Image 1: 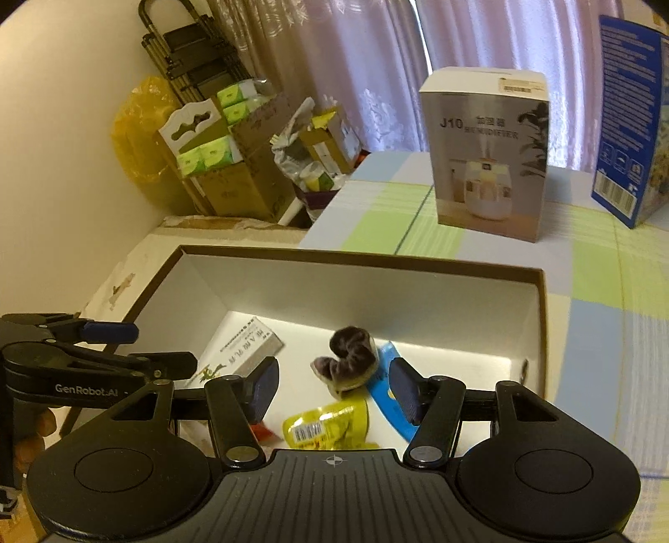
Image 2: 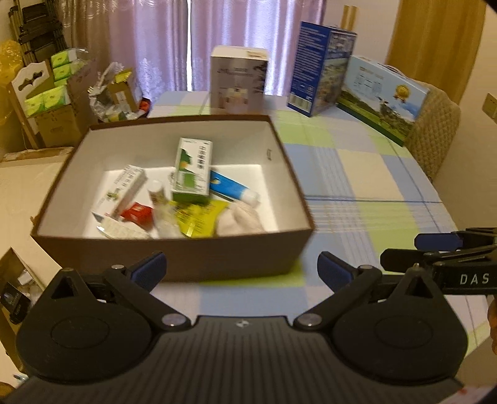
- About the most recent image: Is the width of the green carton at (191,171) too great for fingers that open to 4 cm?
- yes
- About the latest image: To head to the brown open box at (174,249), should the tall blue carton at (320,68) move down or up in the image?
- down
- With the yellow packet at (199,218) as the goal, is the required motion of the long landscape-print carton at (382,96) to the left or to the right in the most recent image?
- left
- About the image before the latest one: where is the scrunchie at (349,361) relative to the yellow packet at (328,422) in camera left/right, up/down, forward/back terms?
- 1.7 cm to the right; 5.5 cm up; 0.3 cm back
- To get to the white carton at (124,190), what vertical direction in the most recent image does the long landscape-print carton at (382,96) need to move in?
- down
